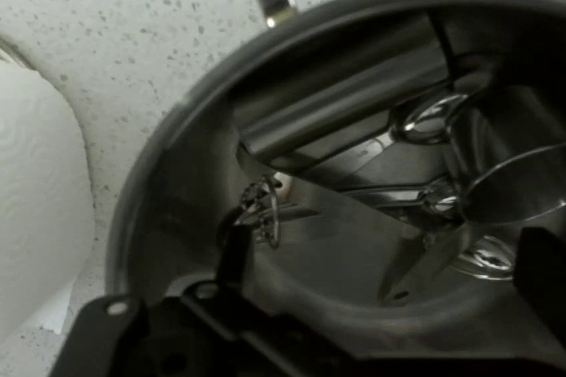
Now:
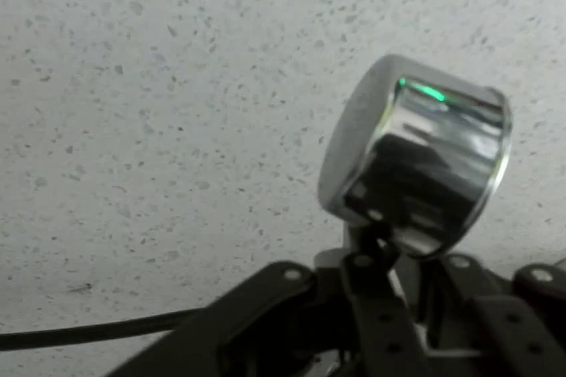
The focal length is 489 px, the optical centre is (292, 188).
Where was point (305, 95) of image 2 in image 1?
out of view
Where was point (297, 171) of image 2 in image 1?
out of view
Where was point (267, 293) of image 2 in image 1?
on the gripper
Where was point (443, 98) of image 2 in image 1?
out of view
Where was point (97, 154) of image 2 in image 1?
out of view
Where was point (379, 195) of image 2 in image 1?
moved
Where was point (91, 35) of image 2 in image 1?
out of view
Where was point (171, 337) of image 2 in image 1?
on the gripper
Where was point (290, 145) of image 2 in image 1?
out of view
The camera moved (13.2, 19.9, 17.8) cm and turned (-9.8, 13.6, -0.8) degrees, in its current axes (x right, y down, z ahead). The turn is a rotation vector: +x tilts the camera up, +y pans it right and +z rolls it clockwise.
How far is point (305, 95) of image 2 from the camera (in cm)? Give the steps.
Match in image 1: out of view, so can't triangulate
Estimated depth ~ 20.5 cm
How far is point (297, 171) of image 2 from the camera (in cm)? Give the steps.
Match in image 1: out of view, so can't triangulate
Estimated depth ~ 22.6 cm
